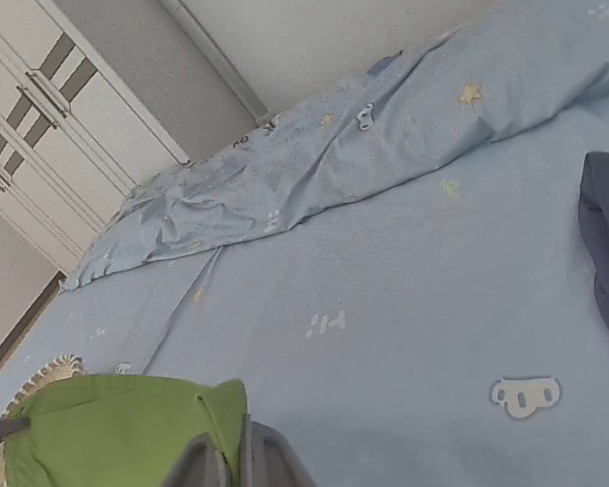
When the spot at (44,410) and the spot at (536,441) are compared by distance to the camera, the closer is the spot at (536,441).
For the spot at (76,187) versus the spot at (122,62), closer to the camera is the spot at (122,62).
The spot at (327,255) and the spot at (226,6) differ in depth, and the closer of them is the spot at (327,255).
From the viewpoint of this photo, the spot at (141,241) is 37.1in away.
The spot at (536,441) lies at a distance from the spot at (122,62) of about 57.8in.
